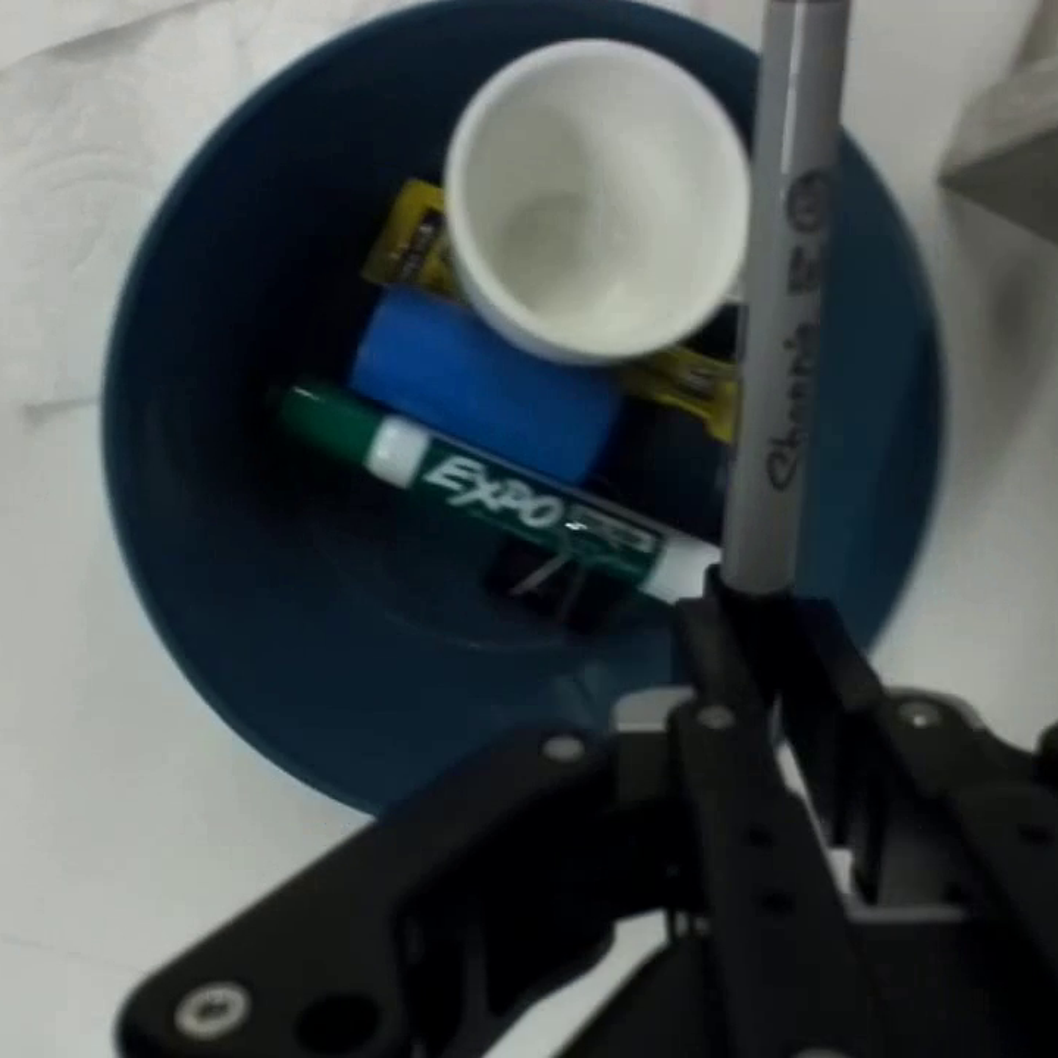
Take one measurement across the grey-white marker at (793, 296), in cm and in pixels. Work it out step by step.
True span: about 1.0 cm
Edge pixels: (745, 293), (821, 299)
Span in pixels = sqrt((821 - 745)^2 + (299 - 293)^2) = 76 px
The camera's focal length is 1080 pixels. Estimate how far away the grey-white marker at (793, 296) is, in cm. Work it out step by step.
Depth = focal length * true span / span in pixels = 1080 * 1.0 / 76 = 14.2 cm
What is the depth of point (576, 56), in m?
0.203
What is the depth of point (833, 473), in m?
0.253
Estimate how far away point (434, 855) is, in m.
0.101
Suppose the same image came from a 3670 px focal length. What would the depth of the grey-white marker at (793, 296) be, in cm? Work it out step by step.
Depth = focal length * true span / span in pixels = 3670 * 1.0 / 76 = 48.3 cm
